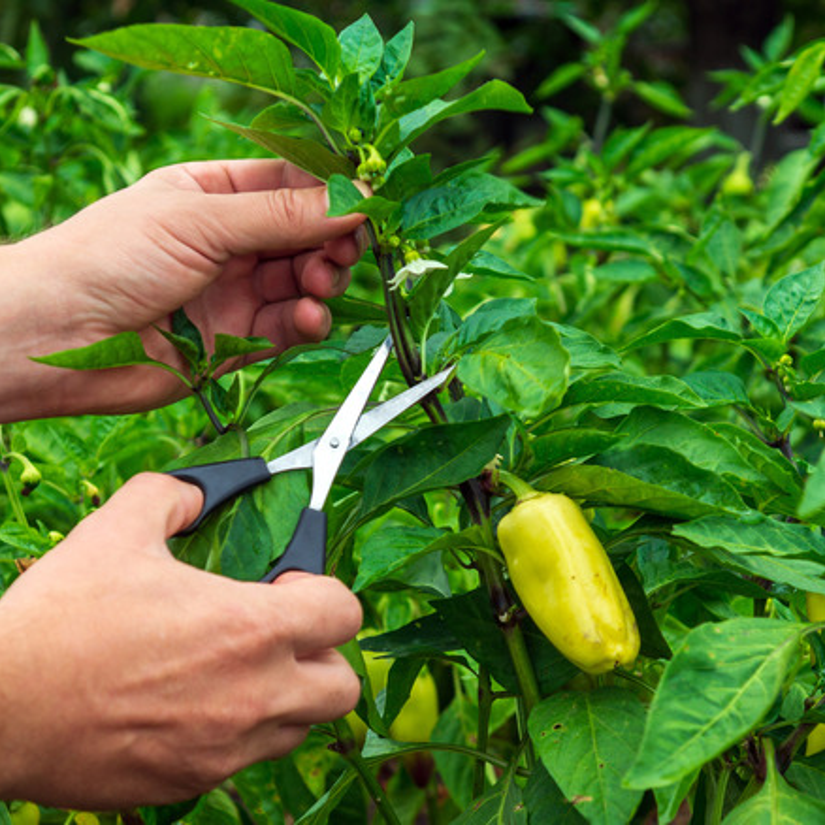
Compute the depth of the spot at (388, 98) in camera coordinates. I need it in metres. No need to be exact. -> Relative to the camera, the spot at (388, 98) sits at a depth of 0.75 m.
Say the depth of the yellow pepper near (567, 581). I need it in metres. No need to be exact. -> The range from the camera to the yellow pepper near (567, 581) is 0.71 m.
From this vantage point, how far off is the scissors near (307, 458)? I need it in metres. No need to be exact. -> The camera is separated from the scissors near (307, 458) by 0.76 m.
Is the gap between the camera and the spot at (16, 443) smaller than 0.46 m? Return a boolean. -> False
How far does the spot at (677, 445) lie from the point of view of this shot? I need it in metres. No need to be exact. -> The estimated depth of the spot at (677, 445) from the camera is 0.74 m.
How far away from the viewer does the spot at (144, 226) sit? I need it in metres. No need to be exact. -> The depth of the spot at (144, 226) is 0.81 m.
